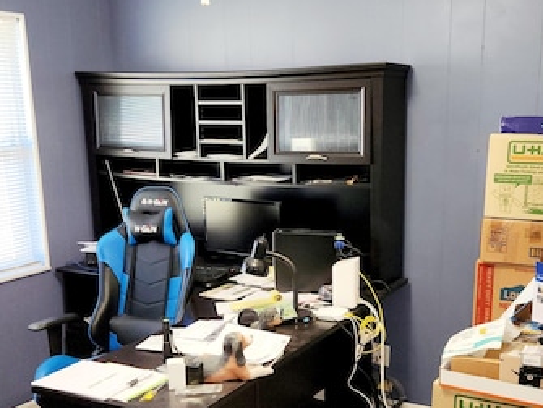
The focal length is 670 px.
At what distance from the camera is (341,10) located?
359cm

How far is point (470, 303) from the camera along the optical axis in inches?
133

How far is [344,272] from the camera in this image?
9.52ft

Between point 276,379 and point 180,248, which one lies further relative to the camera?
point 180,248

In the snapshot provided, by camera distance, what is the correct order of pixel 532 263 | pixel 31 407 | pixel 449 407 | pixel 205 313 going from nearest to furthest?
pixel 449 407 < pixel 532 263 < pixel 205 313 < pixel 31 407

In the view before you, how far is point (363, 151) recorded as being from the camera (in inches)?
129

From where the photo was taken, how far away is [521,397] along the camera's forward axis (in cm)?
213

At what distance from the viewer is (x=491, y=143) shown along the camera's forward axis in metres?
2.76

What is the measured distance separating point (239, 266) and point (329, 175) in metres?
0.73

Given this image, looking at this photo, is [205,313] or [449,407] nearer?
[449,407]

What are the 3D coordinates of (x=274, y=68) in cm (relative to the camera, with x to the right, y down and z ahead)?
(2, -71, 363)

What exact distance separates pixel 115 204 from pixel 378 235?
1.77 metres

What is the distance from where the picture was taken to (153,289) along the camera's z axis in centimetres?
338

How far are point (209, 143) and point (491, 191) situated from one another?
163cm

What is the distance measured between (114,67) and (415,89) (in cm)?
200

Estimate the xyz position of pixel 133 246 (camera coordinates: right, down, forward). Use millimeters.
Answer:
(-691, 223, 3437)

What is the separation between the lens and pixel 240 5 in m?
3.89

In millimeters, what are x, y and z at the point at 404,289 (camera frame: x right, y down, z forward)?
(721, 462, 3555)

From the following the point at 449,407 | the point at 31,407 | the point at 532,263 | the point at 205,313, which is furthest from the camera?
the point at 31,407

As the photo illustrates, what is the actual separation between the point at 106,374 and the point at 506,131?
6.28 ft

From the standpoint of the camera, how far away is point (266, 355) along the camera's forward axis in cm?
238

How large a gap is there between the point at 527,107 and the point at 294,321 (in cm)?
153

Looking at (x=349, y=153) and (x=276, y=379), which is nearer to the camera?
(x=276, y=379)
